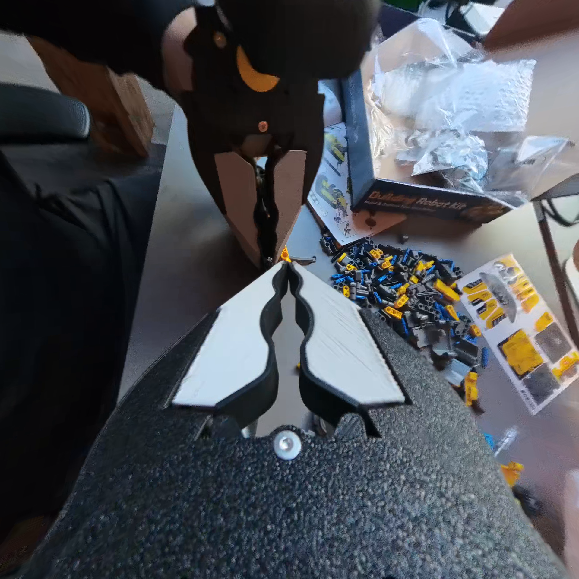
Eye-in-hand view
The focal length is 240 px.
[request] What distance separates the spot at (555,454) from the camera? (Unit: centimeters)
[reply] Looks like 30.1 centimeters.
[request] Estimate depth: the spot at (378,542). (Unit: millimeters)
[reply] Roughly 39 millimeters from the viewpoint.
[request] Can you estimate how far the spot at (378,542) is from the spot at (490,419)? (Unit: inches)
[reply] Roughly 14.5 inches in a straight line.
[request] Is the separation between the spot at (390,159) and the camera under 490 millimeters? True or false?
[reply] True.
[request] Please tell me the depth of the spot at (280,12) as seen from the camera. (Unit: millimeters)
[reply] 66 millimeters from the camera.
